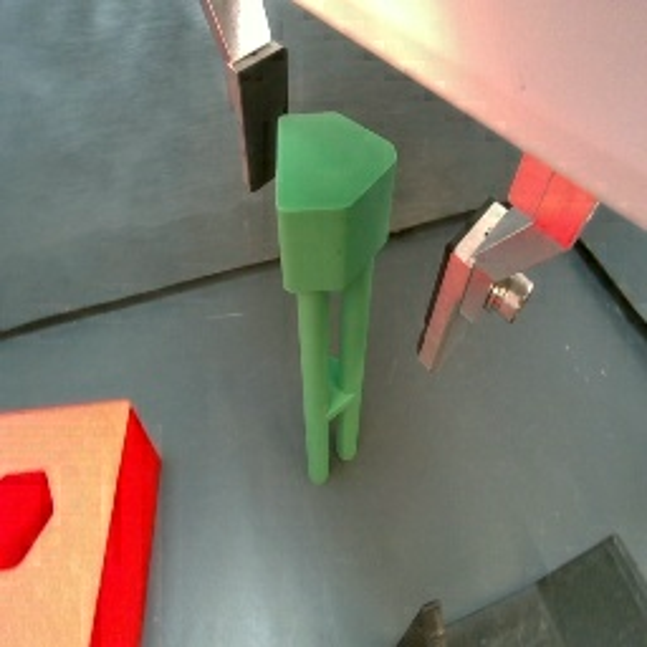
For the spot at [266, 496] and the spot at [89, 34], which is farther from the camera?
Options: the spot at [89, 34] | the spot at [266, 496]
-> the spot at [89, 34]
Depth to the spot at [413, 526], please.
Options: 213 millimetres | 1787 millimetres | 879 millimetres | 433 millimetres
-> 213 millimetres
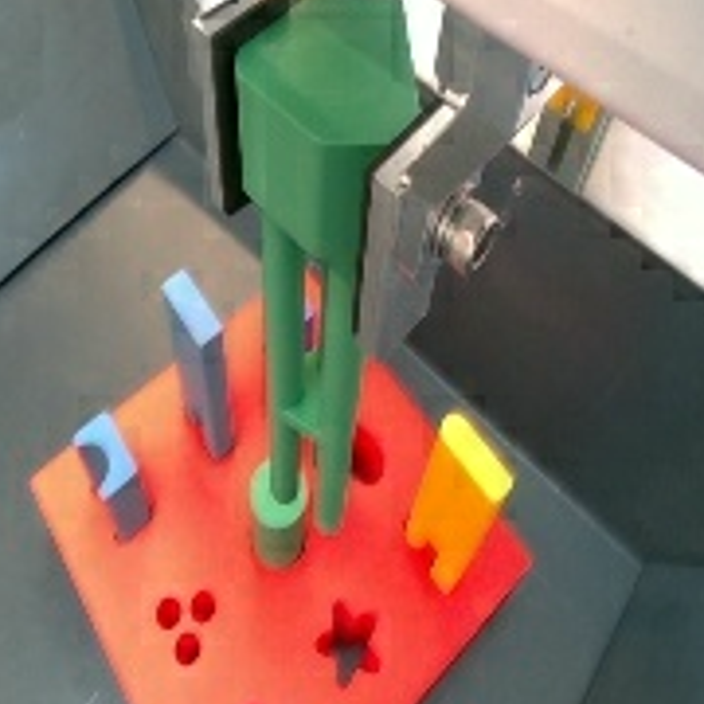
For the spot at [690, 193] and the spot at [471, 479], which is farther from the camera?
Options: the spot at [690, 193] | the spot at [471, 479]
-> the spot at [690, 193]
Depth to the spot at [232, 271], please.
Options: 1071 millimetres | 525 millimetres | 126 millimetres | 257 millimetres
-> 525 millimetres
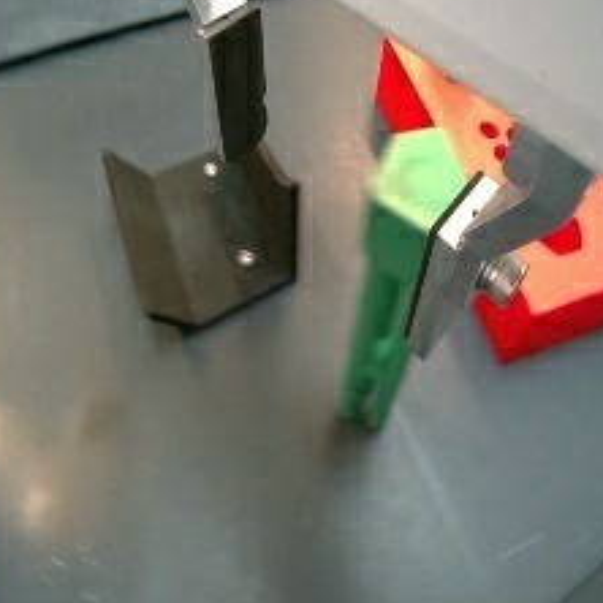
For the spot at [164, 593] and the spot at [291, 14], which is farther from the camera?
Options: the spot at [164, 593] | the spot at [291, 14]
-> the spot at [291, 14]
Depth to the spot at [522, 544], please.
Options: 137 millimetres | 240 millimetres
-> 240 millimetres
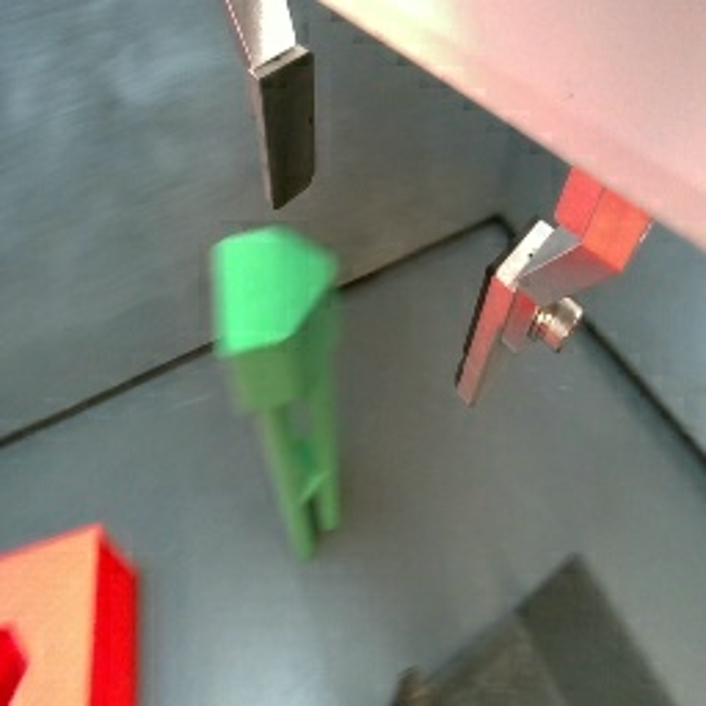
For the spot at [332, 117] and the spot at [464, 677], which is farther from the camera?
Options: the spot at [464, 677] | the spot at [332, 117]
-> the spot at [332, 117]
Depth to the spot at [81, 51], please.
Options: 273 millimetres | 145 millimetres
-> 273 millimetres
